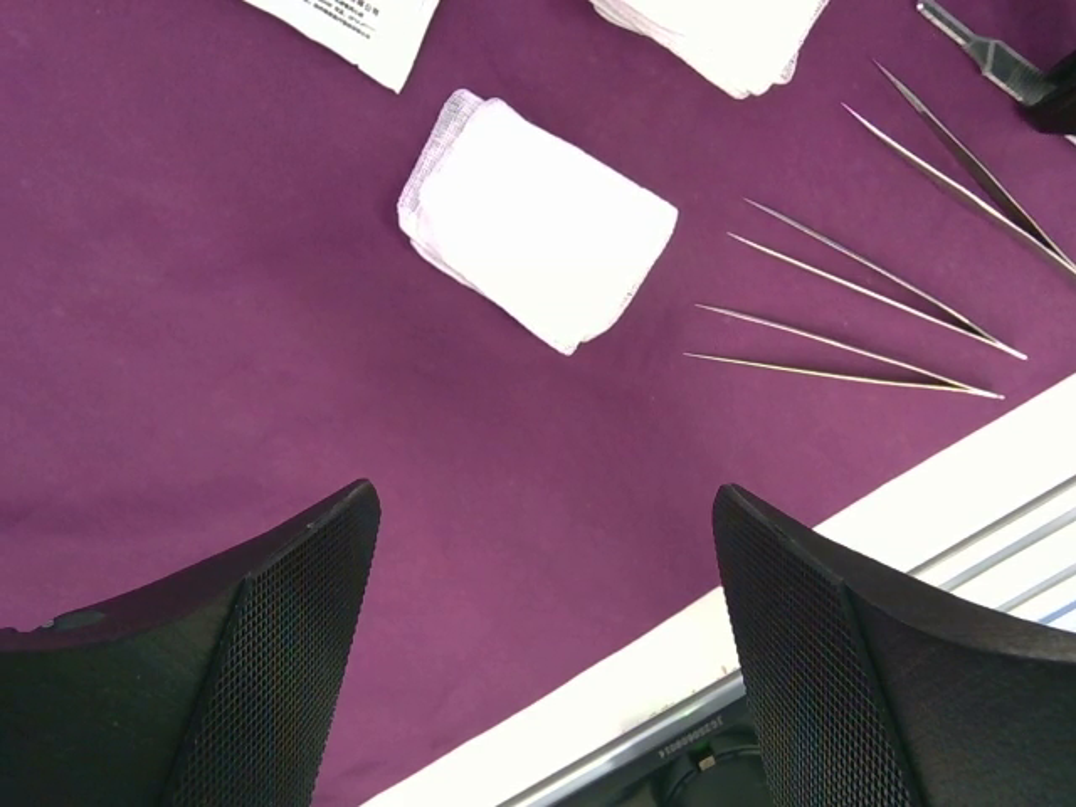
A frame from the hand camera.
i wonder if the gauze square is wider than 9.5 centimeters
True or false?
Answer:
False
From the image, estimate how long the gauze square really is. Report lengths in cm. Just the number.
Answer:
8.0
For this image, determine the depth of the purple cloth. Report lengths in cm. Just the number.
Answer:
21.7
